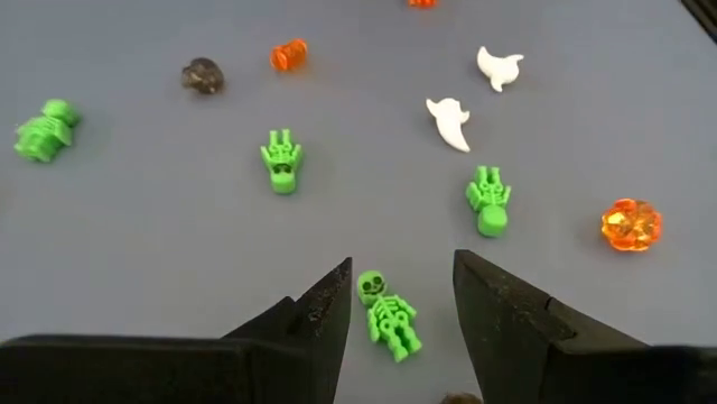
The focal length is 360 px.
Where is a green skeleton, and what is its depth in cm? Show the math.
Position in the image: (392, 313)
Endpoints: (357, 286), (417, 350)
Apparent span = √((417 − 357)² + (350 − 286)²) = 88 px
Real span ≈ 3.2 cm
Depth = focal length × real span / apparent span = 360 × 3.2 / 88 = 13.1 cm
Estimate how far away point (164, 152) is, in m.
0.187
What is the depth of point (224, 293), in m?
0.148
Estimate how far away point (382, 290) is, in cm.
14.1
